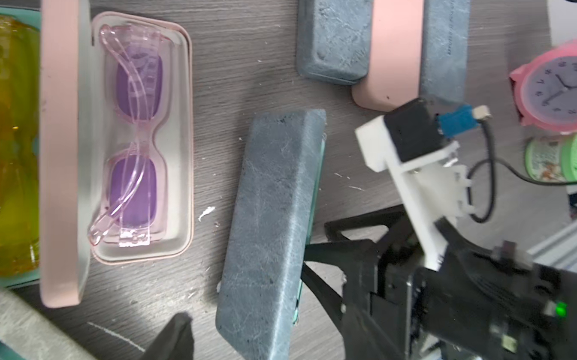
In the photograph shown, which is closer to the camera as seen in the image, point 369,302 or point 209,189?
point 369,302

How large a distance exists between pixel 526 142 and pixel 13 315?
601 mm

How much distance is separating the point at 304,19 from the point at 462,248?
7.92 inches

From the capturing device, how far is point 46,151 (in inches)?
4.71

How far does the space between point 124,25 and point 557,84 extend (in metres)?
0.52

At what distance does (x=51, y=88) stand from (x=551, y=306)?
0.25 meters

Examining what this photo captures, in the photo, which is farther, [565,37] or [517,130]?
[565,37]

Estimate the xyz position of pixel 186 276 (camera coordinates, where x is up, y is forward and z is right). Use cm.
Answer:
(-7.3, 23.2, -8.4)

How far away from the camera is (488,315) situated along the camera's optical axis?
16.2cm

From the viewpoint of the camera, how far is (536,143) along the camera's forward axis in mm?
450

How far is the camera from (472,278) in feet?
0.55

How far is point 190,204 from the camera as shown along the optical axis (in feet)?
0.73

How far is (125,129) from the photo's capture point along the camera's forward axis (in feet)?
0.67

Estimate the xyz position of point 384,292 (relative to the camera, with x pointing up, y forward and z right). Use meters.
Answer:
(-0.060, 0.174, 0.054)

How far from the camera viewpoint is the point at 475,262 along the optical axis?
170mm

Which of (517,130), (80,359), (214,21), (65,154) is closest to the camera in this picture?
(65,154)

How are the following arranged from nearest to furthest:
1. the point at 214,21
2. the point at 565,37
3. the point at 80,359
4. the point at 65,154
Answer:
the point at 65,154
the point at 80,359
the point at 214,21
the point at 565,37

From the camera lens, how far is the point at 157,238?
0.695 ft

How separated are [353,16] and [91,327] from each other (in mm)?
318

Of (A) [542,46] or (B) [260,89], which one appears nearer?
(B) [260,89]

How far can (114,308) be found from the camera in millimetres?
208

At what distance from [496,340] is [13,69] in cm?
30.9

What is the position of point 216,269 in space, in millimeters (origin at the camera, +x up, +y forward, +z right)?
(-71, 243, -62)
